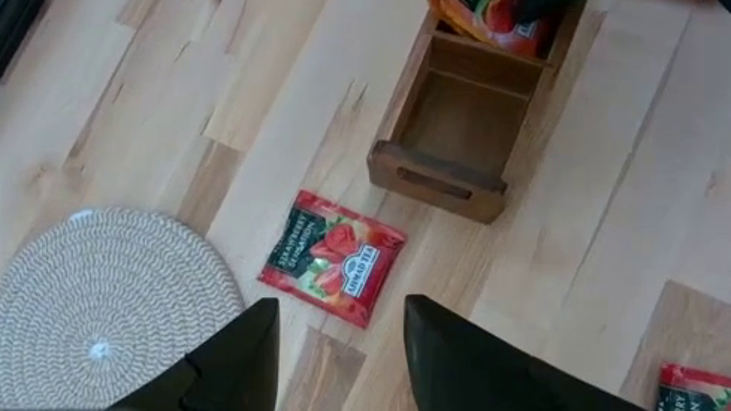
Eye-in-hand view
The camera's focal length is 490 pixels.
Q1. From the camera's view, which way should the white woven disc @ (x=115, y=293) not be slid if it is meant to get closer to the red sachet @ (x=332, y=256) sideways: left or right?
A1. Left.

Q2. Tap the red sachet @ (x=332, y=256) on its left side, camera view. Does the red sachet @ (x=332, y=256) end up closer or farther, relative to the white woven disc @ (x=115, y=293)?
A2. Farther.

